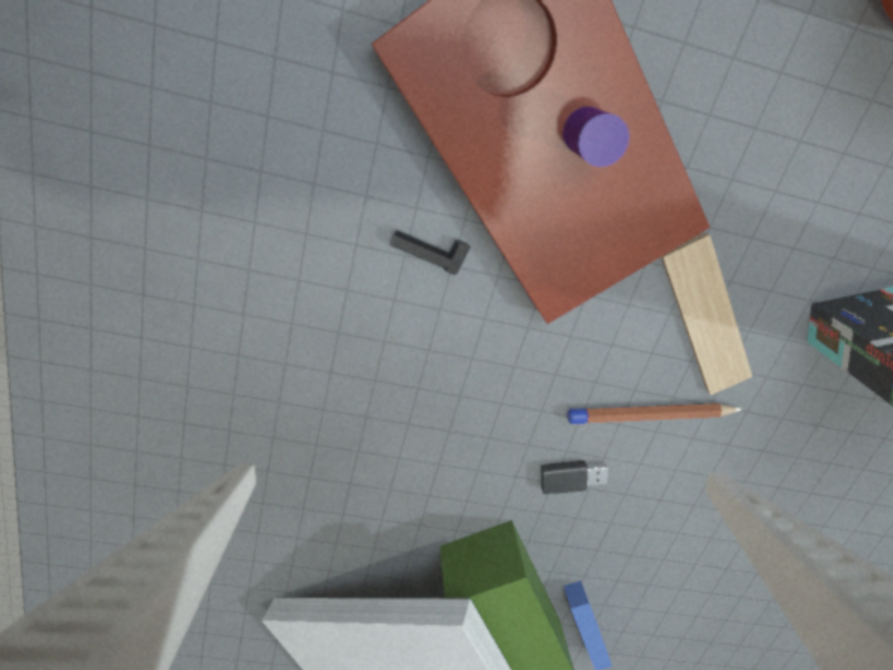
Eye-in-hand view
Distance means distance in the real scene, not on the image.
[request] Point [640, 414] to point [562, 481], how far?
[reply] about 5.8 cm
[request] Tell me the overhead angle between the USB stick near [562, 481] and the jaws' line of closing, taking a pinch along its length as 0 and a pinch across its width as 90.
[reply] about 5°
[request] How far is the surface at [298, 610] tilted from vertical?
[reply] about 0°
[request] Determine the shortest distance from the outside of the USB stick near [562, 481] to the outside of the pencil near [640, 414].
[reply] about 2.8 cm
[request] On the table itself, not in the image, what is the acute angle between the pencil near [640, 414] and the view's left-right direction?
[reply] about 0°
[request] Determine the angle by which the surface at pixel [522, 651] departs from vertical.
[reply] about 90°
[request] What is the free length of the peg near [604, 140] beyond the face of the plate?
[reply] about 2.5 cm
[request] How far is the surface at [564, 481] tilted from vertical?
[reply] about 90°
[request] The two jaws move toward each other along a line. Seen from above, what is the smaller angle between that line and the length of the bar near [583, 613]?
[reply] about 69°
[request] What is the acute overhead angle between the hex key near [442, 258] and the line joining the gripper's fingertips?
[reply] about 24°
